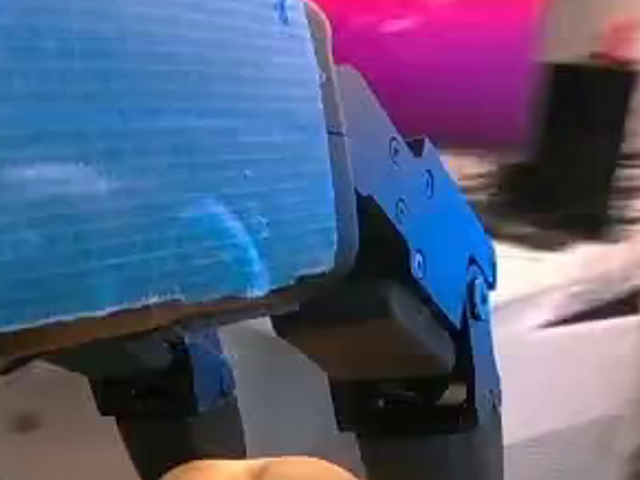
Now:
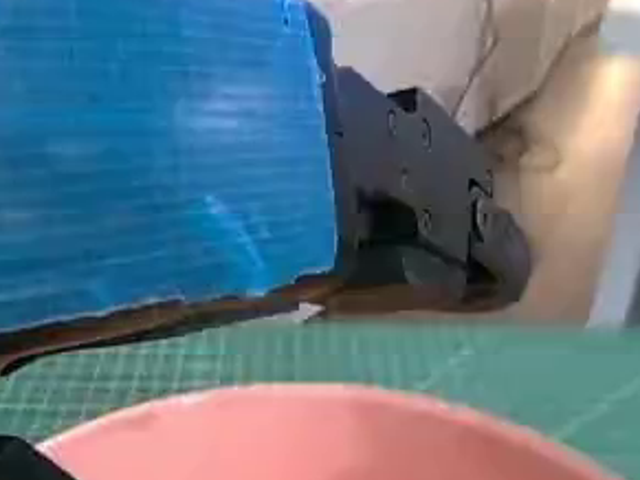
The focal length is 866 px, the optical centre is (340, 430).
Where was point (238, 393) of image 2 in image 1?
out of view
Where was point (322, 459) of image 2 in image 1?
out of view
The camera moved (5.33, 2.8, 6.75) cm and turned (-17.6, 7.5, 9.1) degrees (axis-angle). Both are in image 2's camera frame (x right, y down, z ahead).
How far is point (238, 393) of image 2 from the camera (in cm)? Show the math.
Match in image 1: out of view, so can't triangulate
Depth ≈ 23.7 cm
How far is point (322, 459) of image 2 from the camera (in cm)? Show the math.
Match in image 1: out of view, so can't triangulate
Depth ≈ 24.9 cm
